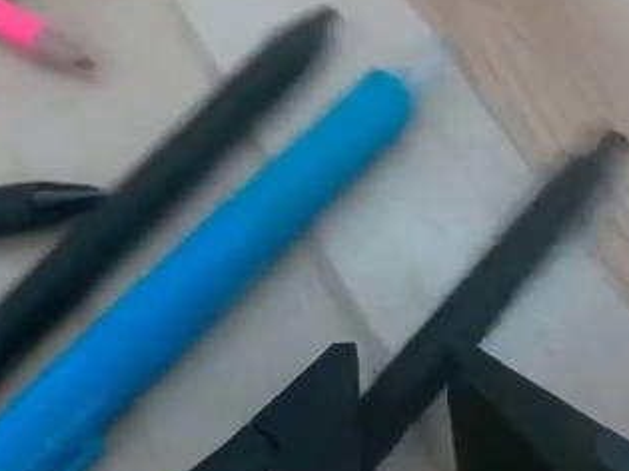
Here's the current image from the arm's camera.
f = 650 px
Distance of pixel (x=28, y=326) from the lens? 120 millimetres
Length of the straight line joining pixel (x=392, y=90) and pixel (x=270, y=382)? 59 millimetres
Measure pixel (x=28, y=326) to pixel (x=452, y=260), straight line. 79 millimetres
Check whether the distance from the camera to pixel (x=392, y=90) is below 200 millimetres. yep
